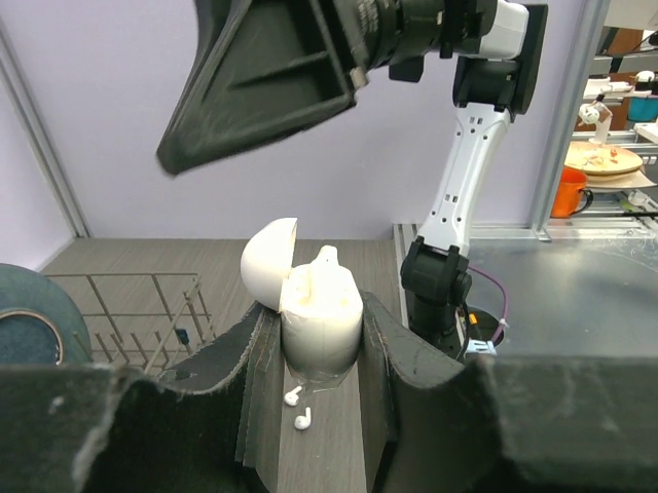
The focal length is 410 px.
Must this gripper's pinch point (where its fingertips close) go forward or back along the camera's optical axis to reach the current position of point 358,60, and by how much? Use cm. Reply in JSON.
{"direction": "forward", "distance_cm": 4.3}

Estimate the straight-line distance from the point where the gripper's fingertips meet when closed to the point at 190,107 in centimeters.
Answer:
9.1

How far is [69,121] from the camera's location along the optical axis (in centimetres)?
80.1

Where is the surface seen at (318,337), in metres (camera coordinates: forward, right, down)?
(0.108, -0.003, 0.024)

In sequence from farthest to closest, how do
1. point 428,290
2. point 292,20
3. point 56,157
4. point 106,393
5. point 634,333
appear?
1. point 56,157
2. point 634,333
3. point 428,290
4. point 292,20
5. point 106,393

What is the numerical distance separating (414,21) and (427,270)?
0.327m

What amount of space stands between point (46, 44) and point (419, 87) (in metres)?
0.680

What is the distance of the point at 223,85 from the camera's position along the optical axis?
16.6 cm

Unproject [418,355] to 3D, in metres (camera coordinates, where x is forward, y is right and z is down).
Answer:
(0.084, 0.018, 0.022)

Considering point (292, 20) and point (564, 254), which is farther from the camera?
point (564, 254)

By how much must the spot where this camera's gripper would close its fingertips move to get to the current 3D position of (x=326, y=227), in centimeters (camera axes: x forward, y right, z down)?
(72.7, -0.4, -6.4)

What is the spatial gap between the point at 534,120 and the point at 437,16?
56.0 cm

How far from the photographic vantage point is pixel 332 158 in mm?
792

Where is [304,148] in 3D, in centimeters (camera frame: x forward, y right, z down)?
(78.5, -4.9, -19.5)

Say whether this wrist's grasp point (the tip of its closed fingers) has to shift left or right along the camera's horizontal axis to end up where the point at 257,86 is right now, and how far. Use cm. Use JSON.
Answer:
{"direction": "left", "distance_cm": 2.8}

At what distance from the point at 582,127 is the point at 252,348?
1.379m

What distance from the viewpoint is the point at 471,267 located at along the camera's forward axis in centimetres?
71.8

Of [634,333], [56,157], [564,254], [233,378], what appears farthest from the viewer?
[56,157]

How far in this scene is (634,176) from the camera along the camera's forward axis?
913 mm

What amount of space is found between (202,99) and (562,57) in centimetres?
71.9

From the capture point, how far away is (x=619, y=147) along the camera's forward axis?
1012 mm

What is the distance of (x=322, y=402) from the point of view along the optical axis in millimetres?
512

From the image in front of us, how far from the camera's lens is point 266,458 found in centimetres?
9.4

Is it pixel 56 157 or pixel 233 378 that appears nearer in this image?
pixel 233 378

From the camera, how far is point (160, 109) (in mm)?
775

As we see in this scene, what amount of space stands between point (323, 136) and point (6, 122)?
1.963 ft

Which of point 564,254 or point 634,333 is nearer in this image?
point 634,333
